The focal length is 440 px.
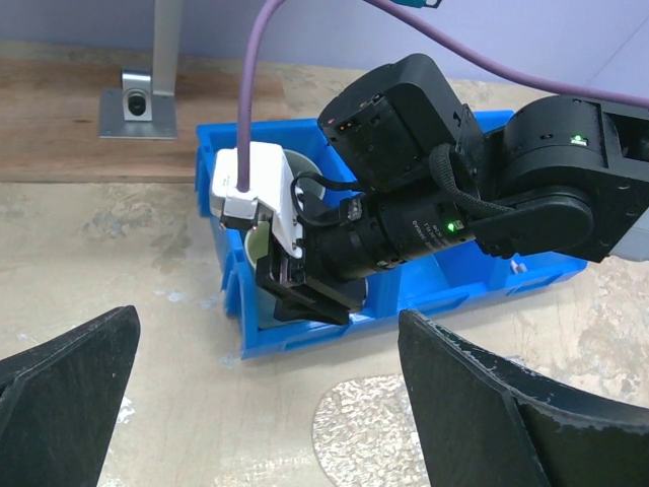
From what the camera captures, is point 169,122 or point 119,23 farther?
point 119,23

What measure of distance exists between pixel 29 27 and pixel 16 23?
17 millimetres

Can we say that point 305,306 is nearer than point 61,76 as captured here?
Yes

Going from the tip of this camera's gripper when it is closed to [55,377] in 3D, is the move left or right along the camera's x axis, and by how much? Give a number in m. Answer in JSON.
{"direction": "left", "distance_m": 0.039}

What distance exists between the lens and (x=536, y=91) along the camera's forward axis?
93.4 cm

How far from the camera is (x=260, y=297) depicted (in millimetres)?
403

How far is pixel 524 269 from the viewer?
24.62 inches

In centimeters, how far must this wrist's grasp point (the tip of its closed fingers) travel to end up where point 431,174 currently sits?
13.5

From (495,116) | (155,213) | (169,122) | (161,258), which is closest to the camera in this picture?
(161,258)

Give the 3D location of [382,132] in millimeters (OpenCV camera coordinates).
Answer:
(31, -60, 241)

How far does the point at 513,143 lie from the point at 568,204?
4.9cm

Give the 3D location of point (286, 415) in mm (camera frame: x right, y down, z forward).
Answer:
(-38, 171, 431)

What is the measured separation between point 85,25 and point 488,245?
675mm

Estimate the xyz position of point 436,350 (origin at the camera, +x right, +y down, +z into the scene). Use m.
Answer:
(0.028, 0.027, 0.113)

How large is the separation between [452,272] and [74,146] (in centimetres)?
50.6

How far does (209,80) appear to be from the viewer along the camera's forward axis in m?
0.665

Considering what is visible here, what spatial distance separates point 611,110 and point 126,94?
1.670ft

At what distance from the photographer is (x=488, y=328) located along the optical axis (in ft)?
1.838

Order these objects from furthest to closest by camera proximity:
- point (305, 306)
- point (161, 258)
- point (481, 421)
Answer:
point (161, 258)
point (305, 306)
point (481, 421)

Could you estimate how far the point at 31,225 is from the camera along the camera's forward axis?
461 mm

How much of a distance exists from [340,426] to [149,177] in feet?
1.208

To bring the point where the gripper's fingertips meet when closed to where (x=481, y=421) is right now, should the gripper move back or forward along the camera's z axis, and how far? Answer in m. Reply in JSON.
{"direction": "back", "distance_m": 0.059}

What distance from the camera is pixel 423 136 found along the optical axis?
0.243 metres

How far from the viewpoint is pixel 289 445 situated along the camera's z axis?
0.416m

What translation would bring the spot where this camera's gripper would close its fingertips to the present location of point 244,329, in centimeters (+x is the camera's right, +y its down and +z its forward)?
(-5.4, 5.3, 24.8)

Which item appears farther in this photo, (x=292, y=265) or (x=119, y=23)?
(x=119, y=23)

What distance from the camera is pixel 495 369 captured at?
9.3 centimetres
